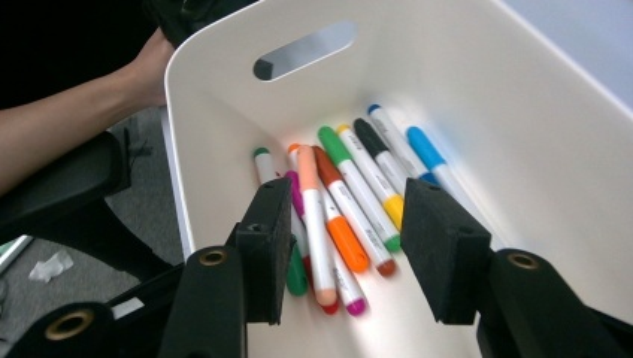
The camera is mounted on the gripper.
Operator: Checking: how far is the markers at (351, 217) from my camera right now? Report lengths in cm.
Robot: It's about 26.5 cm away.
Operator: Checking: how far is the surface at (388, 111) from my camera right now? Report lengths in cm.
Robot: It's about 31.2 cm away.
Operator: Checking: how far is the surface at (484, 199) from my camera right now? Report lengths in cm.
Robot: It's about 25.6 cm away.
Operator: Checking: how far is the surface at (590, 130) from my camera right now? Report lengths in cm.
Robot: It's about 14.5 cm away.
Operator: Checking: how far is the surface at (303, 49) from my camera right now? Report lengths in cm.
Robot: It's about 39.4 cm away.
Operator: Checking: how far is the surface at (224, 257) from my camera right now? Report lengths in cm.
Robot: It's about 6.7 cm away.
